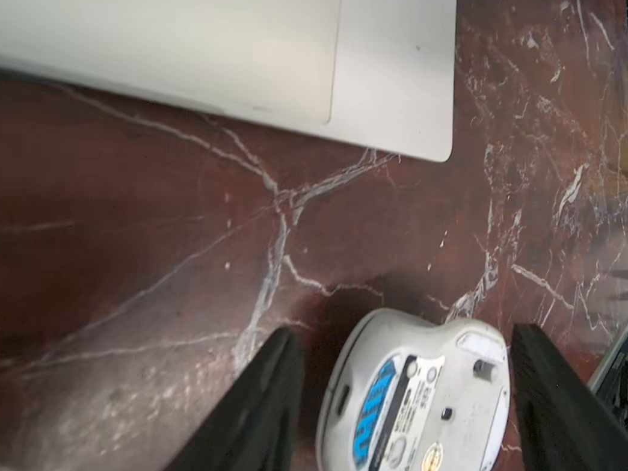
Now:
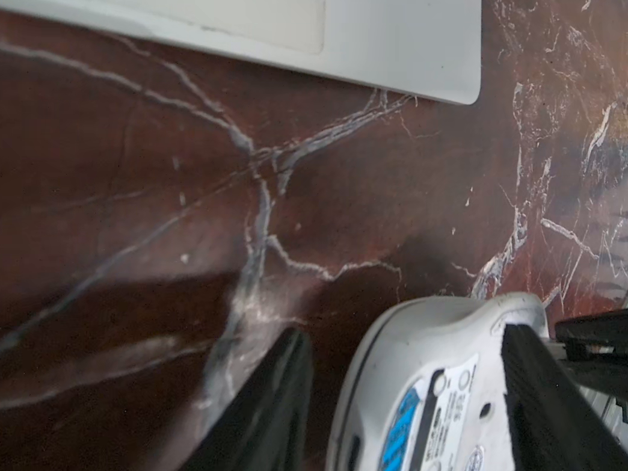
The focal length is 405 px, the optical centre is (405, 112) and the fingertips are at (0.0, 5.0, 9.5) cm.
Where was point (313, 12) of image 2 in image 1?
[324, 94]
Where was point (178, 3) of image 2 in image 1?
[238, 91]
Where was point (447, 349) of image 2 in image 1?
[420, 341]
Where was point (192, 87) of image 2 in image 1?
[240, 146]
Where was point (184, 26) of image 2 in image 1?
[242, 107]
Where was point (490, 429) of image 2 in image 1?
[450, 432]
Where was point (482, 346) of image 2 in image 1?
[448, 352]
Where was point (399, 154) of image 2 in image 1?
[384, 200]
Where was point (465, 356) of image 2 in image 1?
[434, 354]
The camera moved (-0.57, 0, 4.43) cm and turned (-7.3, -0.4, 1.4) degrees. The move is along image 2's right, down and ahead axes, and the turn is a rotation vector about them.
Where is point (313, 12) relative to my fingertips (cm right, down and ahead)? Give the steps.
Match in image 1: (324, 94)
Lens distortion: small, but non-square pixels can throw off triangulation
Depth by eye ≈ 11.0 cm
Right of the camera ≈ -2.5 cm
Down from the camera ≈ -2.5 cm
From the fingertips = (right, down, depth) − fingertips = (-2.5, -2.5, 11.0) − (0.0, 5.0, 9.5) = (-2.5, -7.5, 1.5) cm
Is that point where the fingertips would close? no
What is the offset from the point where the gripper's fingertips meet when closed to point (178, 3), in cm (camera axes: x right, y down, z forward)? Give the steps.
Match in image 1: (238, 91)
Lens distortion: small
Corrected for the turn = (238, 91) rotated by (7.3, 0.4, -1.4) degrees = (238, 43)
Shift in x = 238 − 178 = 60 px
Pixels from centre = 238 − 405 = -167 px
Depth = (focal length × move right − pixels from centre × move ahead) ÷ shift = (405 × (-0.57) − (-167) × 4.43) ÷ 60 = (-230.85 − (-739.81)) ÷ 60 = 508.96 ÷ 60 = 8.5 cm
Right of the camera = (x − centre x) × depth ÷ focal length = (178 − 405) × 8.5 ÷ 405 = -4.8 cm
Down from the camera = (y − centre y) × depth ÷ focal length = (3 − 112) × 8.5 ÷ 405 = -2.3 cm
From the fingertips = (right, down, depth) − fingertips = (-4.8, -2.3, 8.5) − (0.0, 5.0, 9.5) = (-4.8, -7.3, -1.0) cm
Is that point where the fingertips would close? no
